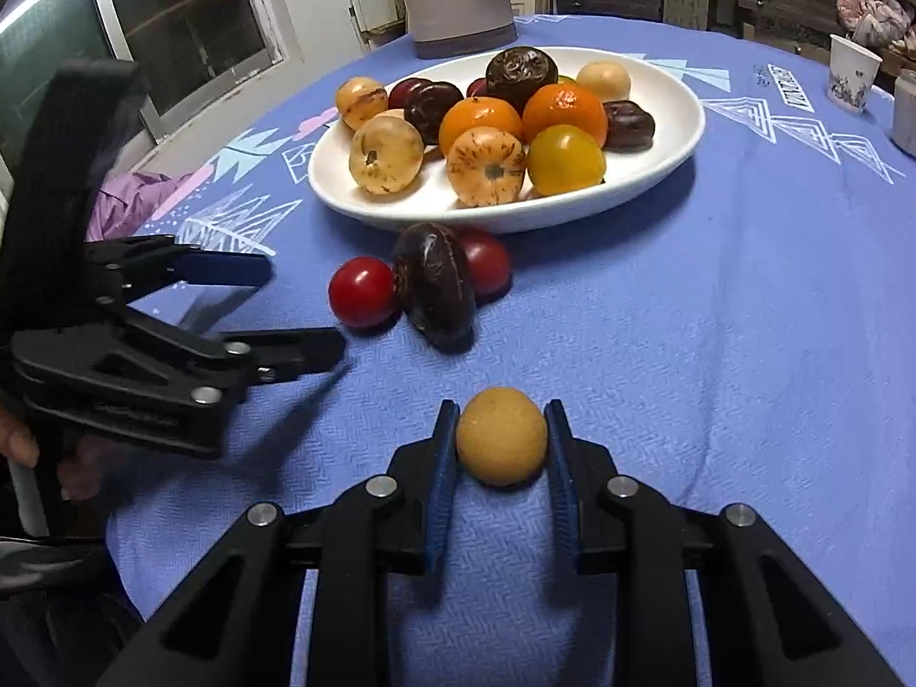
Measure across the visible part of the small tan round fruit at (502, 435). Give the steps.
Physical size ~ 3.0 cm
Opposite edges: (502, 386), (502, 488)
Apparent size = 488 - 386 = 102 px
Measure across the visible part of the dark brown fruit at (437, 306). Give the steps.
Physical size ~ 5.2 cm
Opposite edges: (423, 223), (446, 354)
Apparent size = sqrt((446 - 423)**2 + (354 - 223)**2) = 133 px
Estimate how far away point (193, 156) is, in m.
0.911
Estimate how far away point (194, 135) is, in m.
0.891
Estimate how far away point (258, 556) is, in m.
0.051
